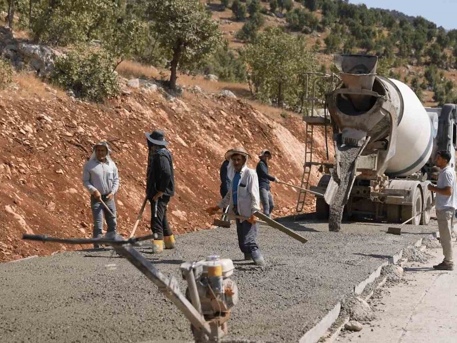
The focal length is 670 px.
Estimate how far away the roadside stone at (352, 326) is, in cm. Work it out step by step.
Edge pixels: (344, 325), (363, 327)
True size ≈ 20.6 cm
Size in pixels = √((363 - 344)² + (327 - 325)²) = 19 px
Distance from the camera = focal length × true size / size in pixels = 670 × 20.6 / 19 = 726.4 cm
